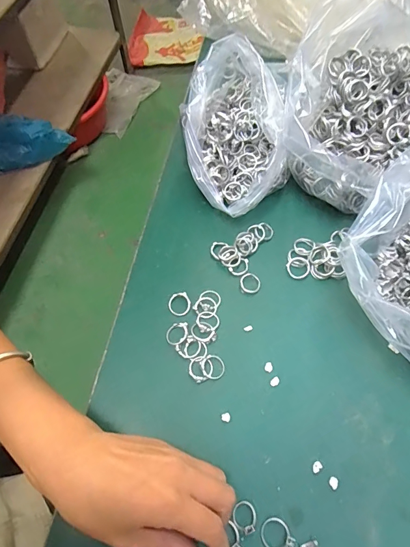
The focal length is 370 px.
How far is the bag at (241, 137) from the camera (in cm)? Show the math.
Opposite edges: (221, 38), (249, 211)
Physical span: about 18.8 cm
Span in pixels = sqrt((249 - 221)^2 + (211 - 38)^2) = 175 px
Distance = focal length * physical span / span in pixels = 370 * 18.8 / 175 = 39.7 cm
